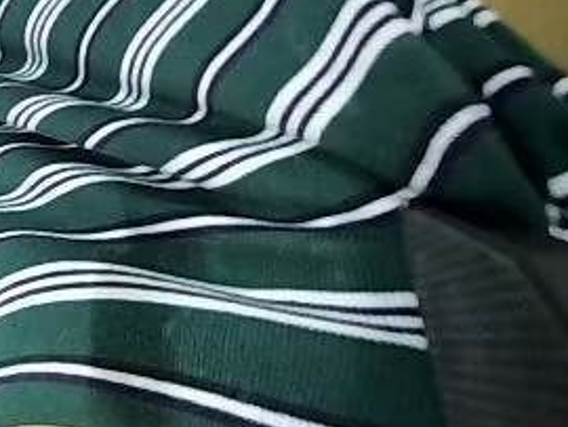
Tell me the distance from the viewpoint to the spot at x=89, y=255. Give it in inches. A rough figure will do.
Around 5 inches
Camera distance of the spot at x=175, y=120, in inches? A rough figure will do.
Around 6 inches
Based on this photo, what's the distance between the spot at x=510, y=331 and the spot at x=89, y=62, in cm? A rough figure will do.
Around 15 centimetres
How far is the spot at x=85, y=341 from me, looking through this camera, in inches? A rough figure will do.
Around 5 inches
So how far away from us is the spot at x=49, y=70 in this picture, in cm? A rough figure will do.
Around 20 centimetres
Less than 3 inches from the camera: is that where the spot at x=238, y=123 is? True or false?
False
